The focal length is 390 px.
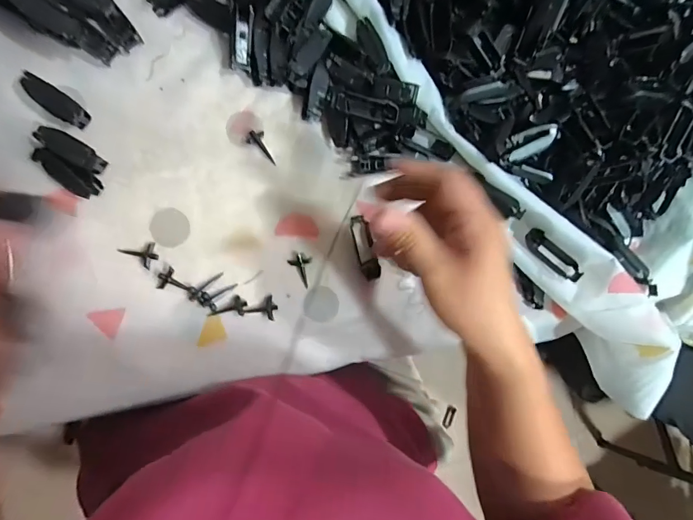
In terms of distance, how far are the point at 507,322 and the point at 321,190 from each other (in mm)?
186

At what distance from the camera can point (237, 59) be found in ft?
1.035

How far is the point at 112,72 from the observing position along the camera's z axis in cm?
31.1

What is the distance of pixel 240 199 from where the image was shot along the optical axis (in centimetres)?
33.0

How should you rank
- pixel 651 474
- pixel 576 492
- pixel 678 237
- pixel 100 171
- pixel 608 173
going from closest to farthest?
1. pixel 576 492
2. pixel 100 171
3. pixel 608 173
4. pixel 678 237
5. pixel 651 474

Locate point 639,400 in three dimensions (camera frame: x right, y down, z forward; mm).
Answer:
(264, 126, 348)

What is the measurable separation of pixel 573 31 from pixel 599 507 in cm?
38.2

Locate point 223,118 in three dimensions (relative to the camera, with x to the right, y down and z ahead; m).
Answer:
(-0.105, -0.120, 0.327)

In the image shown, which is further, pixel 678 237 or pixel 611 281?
pixel 678 237

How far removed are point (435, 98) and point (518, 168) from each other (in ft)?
0.313

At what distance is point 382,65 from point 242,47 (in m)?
0.116

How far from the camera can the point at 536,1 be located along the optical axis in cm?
31.4

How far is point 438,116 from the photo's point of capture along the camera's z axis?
32.6 centimetres

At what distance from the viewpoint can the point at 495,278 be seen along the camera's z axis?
0.741ft

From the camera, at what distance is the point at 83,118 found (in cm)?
30.1

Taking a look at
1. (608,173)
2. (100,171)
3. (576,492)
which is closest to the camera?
(576,492)

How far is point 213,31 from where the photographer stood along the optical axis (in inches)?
12.73

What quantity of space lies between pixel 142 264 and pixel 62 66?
165 millimetres

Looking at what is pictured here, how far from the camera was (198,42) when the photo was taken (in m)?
0.323

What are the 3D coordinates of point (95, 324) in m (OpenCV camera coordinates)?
(-0.192, 0.049, 0.294)

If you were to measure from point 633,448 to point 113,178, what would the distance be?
130.1 cm

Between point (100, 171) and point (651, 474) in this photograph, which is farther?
point (651, 474)

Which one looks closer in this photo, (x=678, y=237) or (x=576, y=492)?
(x=576, y=492)
